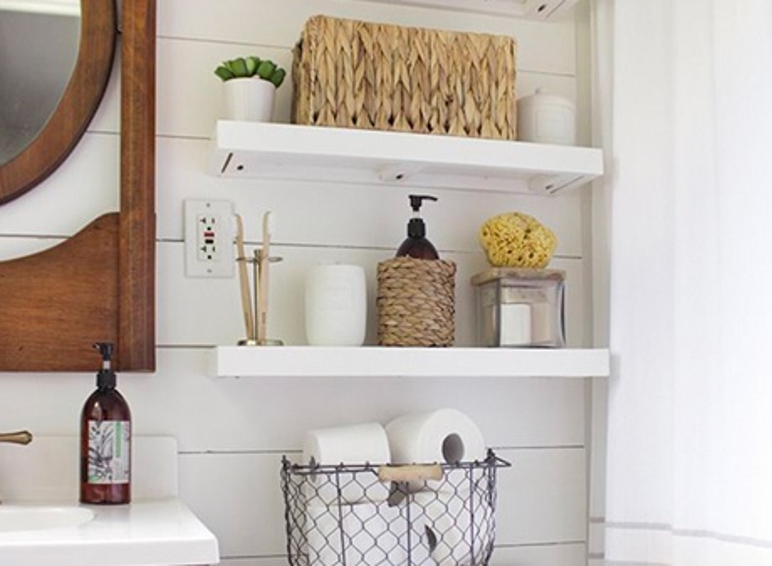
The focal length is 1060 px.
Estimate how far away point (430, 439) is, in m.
1.592
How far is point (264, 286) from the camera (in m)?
1.594
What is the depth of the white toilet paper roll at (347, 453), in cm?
155.4
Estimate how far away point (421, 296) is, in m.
1.635
